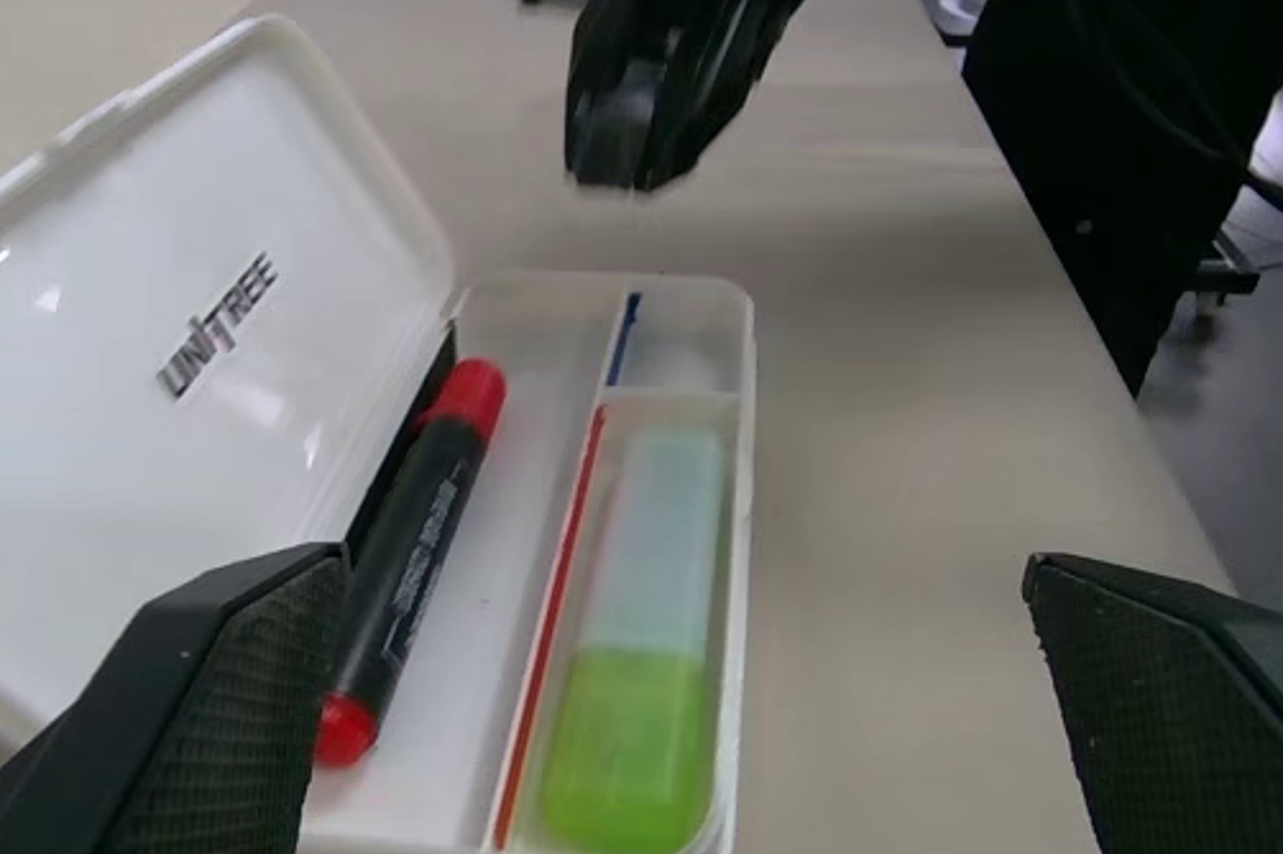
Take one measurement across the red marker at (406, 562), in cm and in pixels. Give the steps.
Actual span ≈ 1.4 cm
Edge pixels: (365, 547), (435, 573)
Span in pixels = √((435 - 365)² + (573 - 547)²) = 75 px
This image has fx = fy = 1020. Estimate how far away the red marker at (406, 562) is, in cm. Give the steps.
Depth = focal length × actual span / span in pixels = 1020 × 1.4 / 75 = 19.0 cm
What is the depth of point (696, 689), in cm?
17.2
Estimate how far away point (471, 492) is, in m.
0.236
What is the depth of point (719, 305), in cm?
28.3
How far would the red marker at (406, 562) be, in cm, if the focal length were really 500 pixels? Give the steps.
Depth = focal length × actual span / span in pixels = 500 × 1.4 / 75 = 9.3 cm
